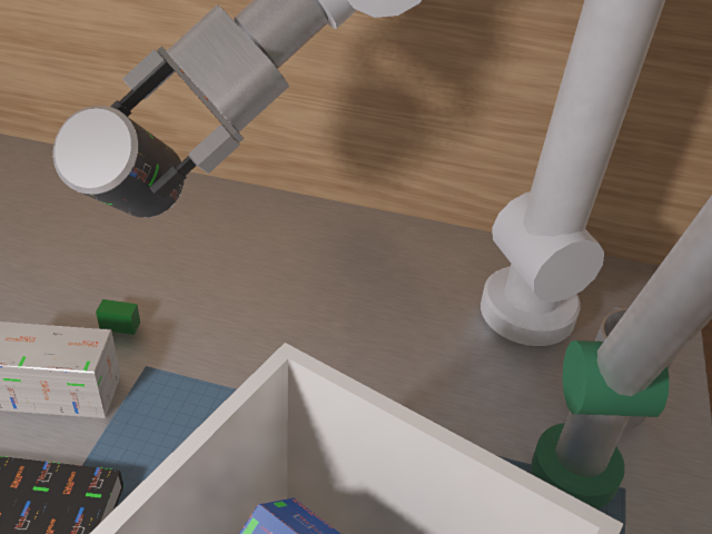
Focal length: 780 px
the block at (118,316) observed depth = 945 mm
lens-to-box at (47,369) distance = 814 mm
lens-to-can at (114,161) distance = 619 mm
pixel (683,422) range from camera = 911 mm
